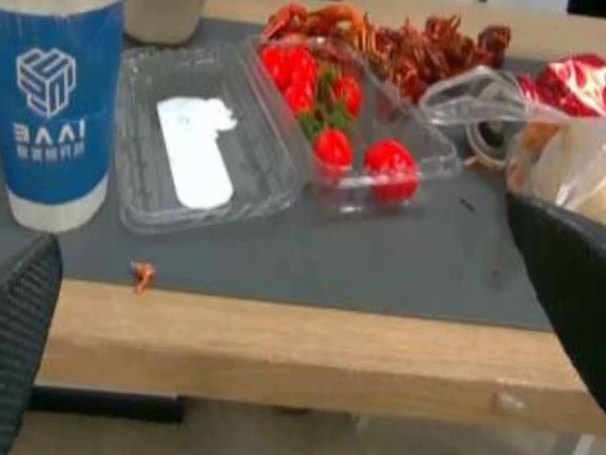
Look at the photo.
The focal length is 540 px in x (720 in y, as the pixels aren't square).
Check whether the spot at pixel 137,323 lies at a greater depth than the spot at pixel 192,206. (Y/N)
N

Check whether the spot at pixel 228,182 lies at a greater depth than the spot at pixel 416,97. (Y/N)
N

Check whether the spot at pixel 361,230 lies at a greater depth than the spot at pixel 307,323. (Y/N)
Y

